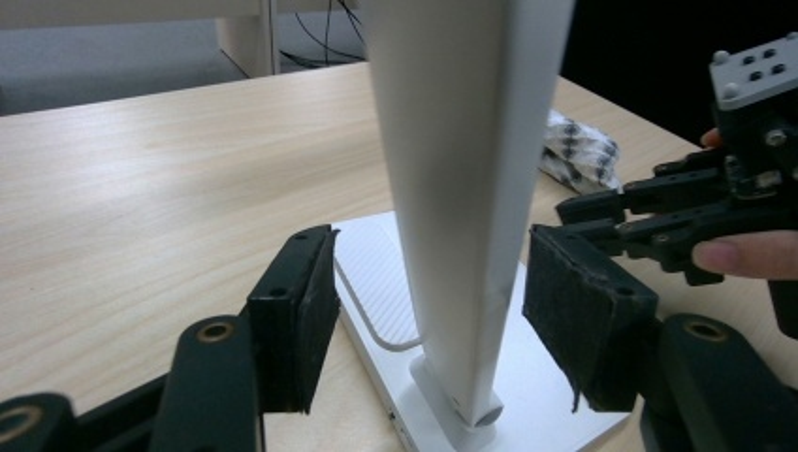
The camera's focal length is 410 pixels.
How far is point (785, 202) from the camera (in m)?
0.18
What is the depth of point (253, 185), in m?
0.30
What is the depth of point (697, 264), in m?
0.20
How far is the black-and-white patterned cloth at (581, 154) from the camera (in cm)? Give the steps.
True span ~ 5.1 cm
Opposite edges: (568, 185), (594, 128)
Span in pixels = sqrt((594 - 568)**2 + (185 - 128)**2) = 63 px
Depth = focal length * true span / span in pixels = 410 * 5.1 / 63 = 33.2 cm
